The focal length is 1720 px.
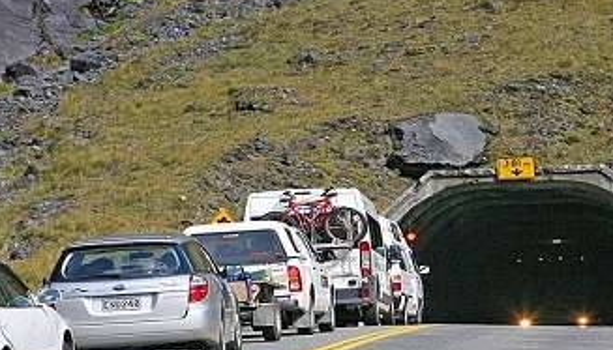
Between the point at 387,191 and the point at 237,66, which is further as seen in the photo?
the point at 237,66

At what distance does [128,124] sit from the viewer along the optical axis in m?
67.1

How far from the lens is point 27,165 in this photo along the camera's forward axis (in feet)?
207

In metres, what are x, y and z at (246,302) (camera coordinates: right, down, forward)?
(-0.89, 1.89, 25.44)

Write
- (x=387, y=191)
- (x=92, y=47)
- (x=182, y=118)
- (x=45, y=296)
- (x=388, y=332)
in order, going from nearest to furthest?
(x=45, y=296), (x=388, y=332), (x=387, y=191), (x=182, y=118), (x=92, y=47)

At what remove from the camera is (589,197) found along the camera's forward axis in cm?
4987

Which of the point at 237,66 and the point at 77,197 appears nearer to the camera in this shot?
the point at 77,197

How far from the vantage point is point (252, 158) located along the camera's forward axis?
58.3 meters

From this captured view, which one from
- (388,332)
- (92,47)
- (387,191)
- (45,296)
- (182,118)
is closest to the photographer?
(45,296)

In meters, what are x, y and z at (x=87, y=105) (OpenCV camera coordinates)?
(-8.85, -2.79, 70.05)

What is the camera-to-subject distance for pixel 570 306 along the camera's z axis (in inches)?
2954

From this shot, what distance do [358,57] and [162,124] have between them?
34.2ft

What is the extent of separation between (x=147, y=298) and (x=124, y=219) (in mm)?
33783

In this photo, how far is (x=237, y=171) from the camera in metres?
57.4

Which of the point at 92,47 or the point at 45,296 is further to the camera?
the point at 92,47

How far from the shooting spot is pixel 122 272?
2003 cm

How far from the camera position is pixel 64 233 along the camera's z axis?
52.5 meters

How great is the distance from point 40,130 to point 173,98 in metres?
5.78

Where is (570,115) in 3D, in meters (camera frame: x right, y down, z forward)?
(9.83, -2.24, 63.65)

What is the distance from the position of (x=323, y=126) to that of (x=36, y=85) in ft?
58.9

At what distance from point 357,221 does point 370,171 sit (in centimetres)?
2429

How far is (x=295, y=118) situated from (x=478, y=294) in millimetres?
12610

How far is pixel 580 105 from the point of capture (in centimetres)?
6436
